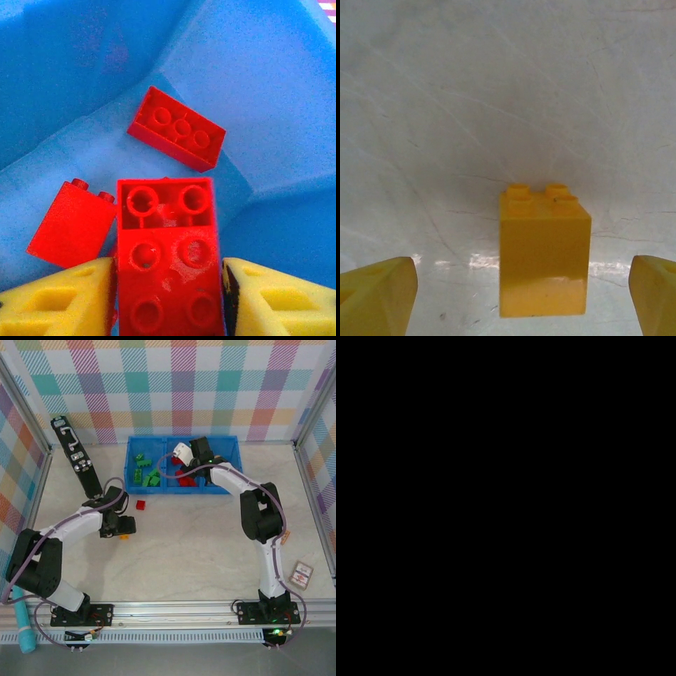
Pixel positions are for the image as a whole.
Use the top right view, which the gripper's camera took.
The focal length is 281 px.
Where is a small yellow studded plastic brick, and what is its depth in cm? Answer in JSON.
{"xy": [544, 250], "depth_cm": 9.5}
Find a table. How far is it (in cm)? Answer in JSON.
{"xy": [524, 79], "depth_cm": 11.5}
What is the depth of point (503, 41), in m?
0.112
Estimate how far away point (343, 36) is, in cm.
10.7
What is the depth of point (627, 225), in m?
0.131
